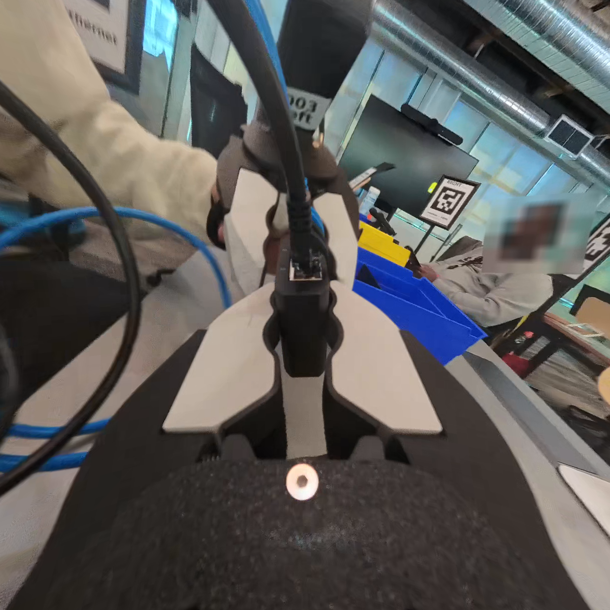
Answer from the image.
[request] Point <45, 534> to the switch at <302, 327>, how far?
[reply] about 16 centimetres
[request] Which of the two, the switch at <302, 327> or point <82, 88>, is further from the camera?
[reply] point <82, 88>
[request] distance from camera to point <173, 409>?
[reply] about 7 centimetres
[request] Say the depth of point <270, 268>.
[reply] about 24 centimetres
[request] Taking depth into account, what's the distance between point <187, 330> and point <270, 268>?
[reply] about 11 centimetres
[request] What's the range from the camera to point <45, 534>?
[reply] about 12 centimetres
